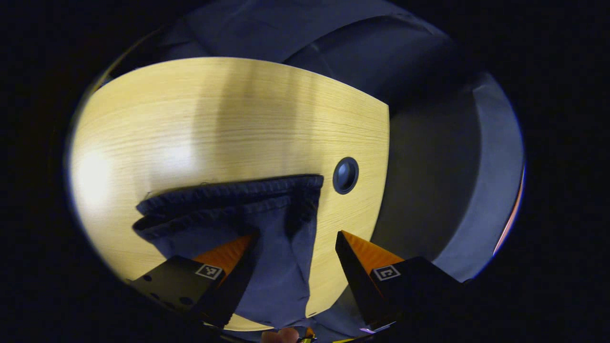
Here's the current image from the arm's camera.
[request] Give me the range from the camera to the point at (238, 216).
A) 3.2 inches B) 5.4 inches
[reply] B
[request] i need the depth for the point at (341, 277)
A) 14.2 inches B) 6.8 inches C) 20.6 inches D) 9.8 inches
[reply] A
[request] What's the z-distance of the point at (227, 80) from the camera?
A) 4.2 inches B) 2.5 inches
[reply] A
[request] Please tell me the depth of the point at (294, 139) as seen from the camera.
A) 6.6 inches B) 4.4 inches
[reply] A
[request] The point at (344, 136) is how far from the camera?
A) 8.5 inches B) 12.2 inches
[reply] A
